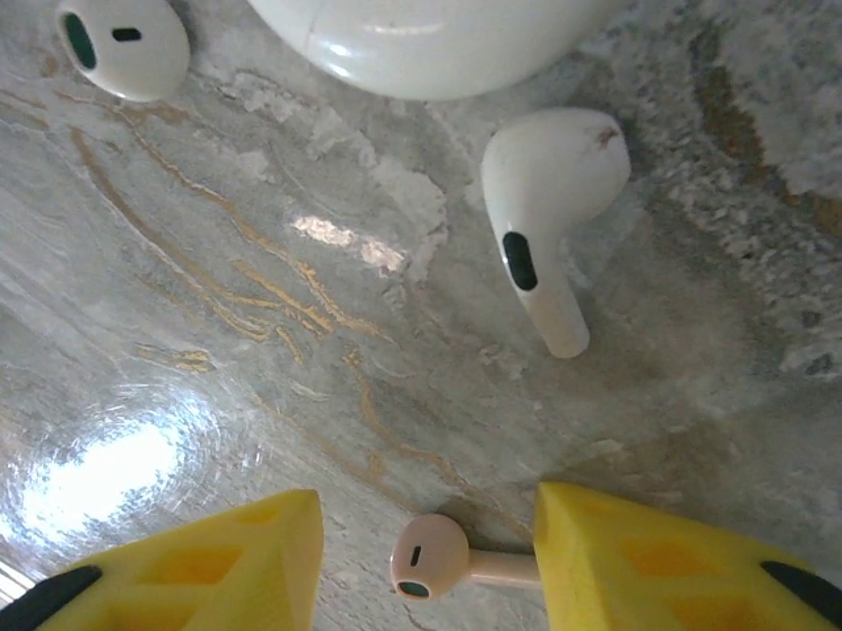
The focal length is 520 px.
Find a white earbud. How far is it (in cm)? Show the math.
Location: (557, 167)
Opposite edges: (523, 302), (570, 109)
Apparent size = sqrt((570 - 523)**2 + (302 - 109)**2) = 199 px
Physical size ~ 2.2 cm
Depth = focal length * physical size / apparent size = 520 * 2.2 / 199 = 5.7 cm
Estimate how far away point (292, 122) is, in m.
0.077
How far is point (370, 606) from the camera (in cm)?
13.3
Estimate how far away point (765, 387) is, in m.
0.068
